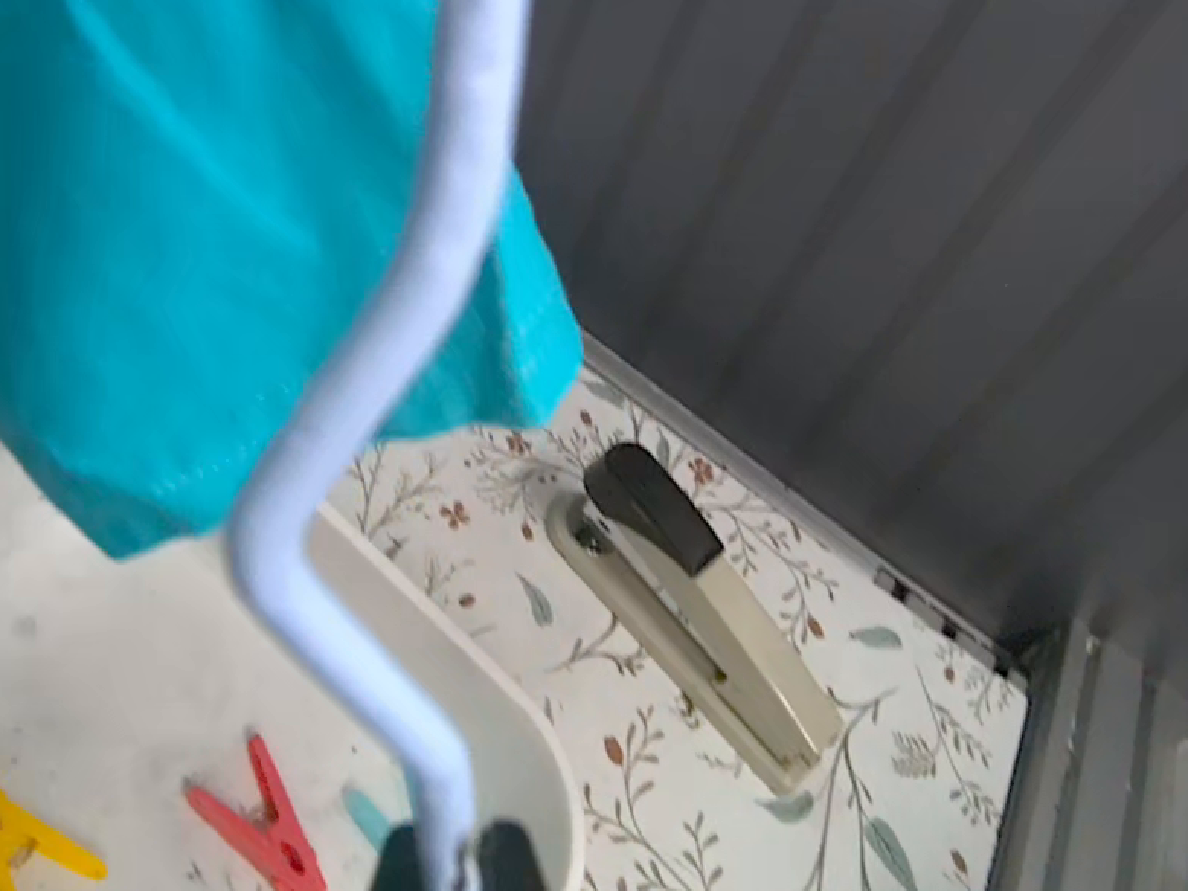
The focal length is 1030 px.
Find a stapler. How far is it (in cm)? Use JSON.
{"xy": [638, 539], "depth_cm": 45.6}
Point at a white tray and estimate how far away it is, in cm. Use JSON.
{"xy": [38, 665], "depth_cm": 37.1}
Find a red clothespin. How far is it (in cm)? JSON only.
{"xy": [272, 844], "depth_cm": 35.1}
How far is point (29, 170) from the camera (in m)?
0.166
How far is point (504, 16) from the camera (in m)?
0.067
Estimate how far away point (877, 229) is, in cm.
52.0
